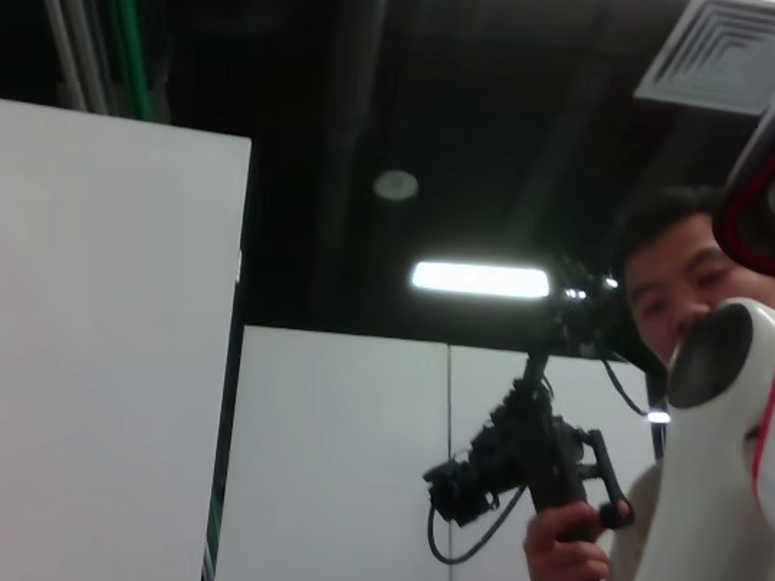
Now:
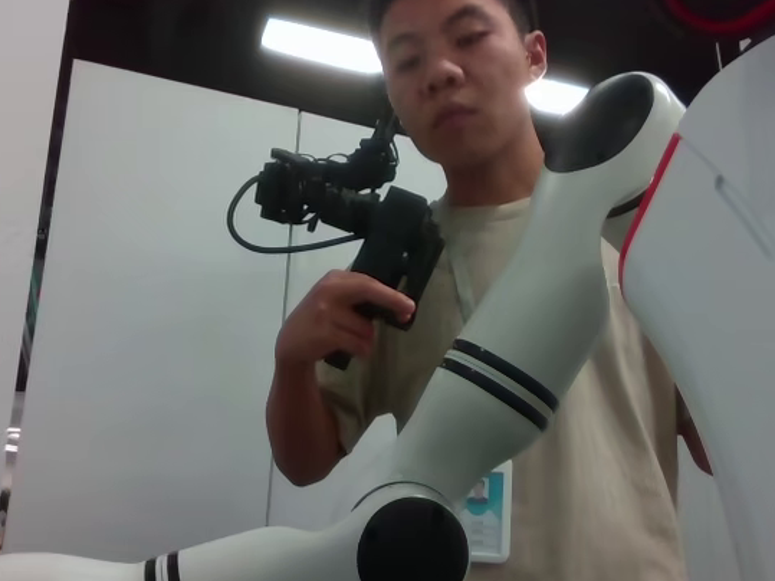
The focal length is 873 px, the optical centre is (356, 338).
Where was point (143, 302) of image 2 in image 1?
[315, 547]
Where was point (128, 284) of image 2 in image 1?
[300, 530]
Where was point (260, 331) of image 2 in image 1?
[431, 566]
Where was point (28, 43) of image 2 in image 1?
[200, 329]
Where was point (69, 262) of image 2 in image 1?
[246, 514]
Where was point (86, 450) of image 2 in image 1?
out of view
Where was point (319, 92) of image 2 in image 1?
[471, 321]
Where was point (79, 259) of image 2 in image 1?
[255, 510]
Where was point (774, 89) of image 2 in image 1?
out of view
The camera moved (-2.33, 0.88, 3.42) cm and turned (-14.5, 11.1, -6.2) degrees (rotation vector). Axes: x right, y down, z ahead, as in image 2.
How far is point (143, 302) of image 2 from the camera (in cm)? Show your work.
Same point in image 1: (315, 547)
Lens distortion: small
With the camera's turn undone = (315, 547) rotated by (14.5, -11.1, 6.2) degrees = (134, 310)
Disparity in x = 134 - 143 = -9 px, too small to triangulate
Depth: about 123.9 cm
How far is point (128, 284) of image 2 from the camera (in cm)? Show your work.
Same point in image 1: (300, 530)
Lens distortion: small
With the camera's turn undone = (300, 530) rotated by (14.5, -11.1, 6.2) degrees = (120, 292)
Disparity in x = 120 - 128 = -8 px, too small to triangulate
Depth: about 124.1 cm
